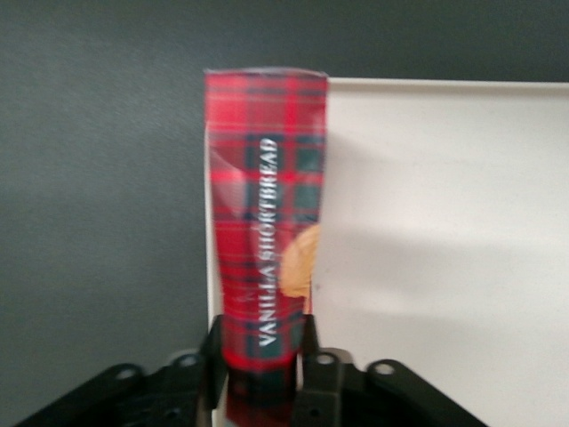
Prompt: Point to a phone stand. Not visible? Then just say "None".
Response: None

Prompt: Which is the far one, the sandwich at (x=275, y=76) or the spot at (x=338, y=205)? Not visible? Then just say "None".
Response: None

